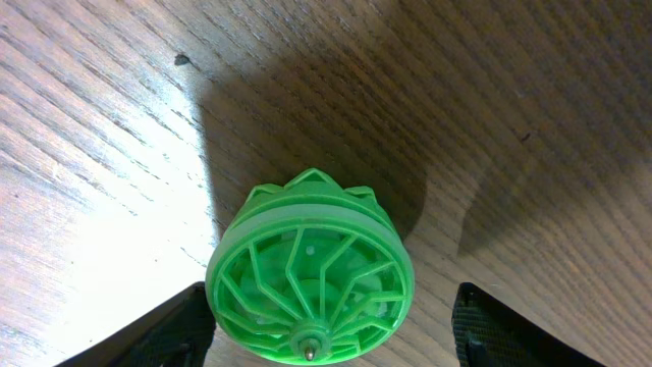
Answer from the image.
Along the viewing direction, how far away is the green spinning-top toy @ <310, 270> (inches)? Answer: Estimated at 3.0 in.
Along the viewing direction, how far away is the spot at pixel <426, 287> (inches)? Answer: Estimated at 4.4 in.
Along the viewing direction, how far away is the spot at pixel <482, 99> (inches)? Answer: Estimated at 3.3 in.
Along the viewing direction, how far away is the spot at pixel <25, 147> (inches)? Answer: Estimated at 3.4 in.
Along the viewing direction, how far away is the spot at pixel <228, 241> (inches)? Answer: Estimated at 2.9 in.
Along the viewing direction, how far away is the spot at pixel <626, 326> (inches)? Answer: Estimated at 4.9 in.
